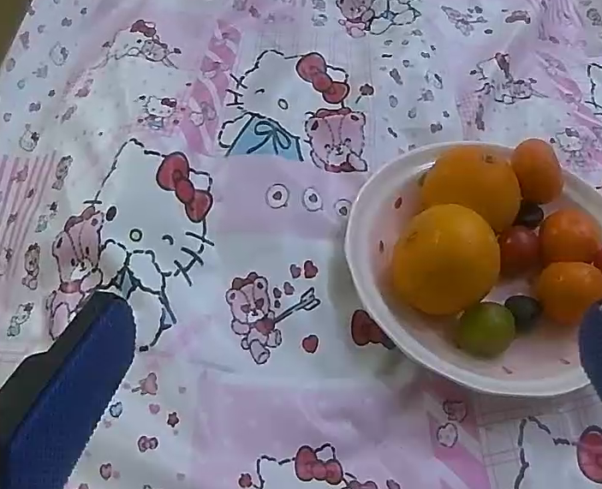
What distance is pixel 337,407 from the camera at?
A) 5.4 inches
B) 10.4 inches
B) 10.4 inches
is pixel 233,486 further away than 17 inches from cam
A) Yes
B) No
B) No
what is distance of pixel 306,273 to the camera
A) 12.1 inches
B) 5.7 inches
A) 12.1 inches
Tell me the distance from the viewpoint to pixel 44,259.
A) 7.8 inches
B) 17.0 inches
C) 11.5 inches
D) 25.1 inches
C) 11.5 inches
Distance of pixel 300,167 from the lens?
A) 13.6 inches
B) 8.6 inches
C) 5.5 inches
A) 13.6 inches
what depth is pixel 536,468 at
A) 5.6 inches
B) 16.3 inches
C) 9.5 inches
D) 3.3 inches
C) 9.5 inches
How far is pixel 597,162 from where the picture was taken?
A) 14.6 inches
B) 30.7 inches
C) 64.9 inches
A) 14.6 inches
